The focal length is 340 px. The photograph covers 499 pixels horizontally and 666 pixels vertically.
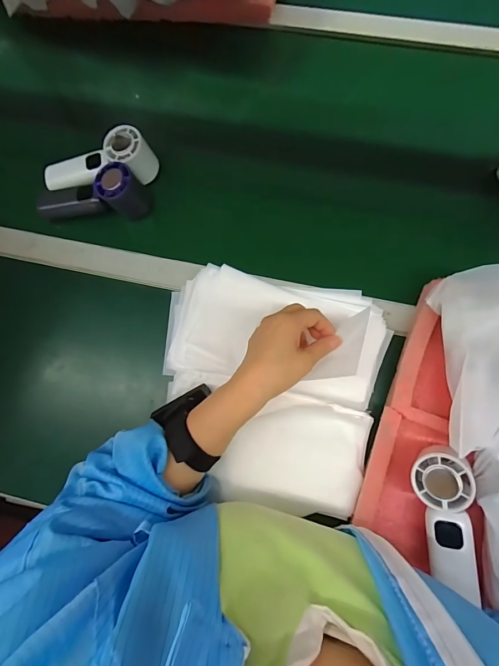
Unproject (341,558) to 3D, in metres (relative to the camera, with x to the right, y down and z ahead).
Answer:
(0.074, 0.180, 0.268)

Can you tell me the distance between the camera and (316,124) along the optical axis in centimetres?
58.6

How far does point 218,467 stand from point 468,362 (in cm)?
29.0

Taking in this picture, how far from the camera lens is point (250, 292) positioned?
42.7 centimetres

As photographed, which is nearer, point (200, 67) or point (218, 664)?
point (218, 664)

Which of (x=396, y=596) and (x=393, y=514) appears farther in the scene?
(x=393, y=514)

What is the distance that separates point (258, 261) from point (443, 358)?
0.37 m

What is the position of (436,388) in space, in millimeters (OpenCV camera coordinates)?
(216, 64, 387)

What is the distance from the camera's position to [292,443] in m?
0.39

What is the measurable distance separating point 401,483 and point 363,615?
0.18 meters

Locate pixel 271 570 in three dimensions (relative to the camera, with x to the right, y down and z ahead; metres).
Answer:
(0.016, 0.171, 0.241)

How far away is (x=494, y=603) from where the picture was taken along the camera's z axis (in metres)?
0.32

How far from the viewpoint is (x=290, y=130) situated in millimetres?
593

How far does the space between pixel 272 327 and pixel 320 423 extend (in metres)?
0.14

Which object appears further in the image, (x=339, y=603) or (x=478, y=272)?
(x=478, y=272)

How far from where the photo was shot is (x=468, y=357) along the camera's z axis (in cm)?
34.9

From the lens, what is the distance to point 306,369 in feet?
1.13

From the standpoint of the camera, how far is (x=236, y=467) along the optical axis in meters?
0.38

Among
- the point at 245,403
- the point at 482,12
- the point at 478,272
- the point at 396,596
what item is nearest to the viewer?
the point at 396,596

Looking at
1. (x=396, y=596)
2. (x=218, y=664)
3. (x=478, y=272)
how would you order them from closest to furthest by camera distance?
(x=218, y=664)
(x=396, y=596)
(x=478, y=272)

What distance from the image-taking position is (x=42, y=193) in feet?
1.57

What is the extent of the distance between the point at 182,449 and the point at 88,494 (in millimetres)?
94

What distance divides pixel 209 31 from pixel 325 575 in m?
0.73
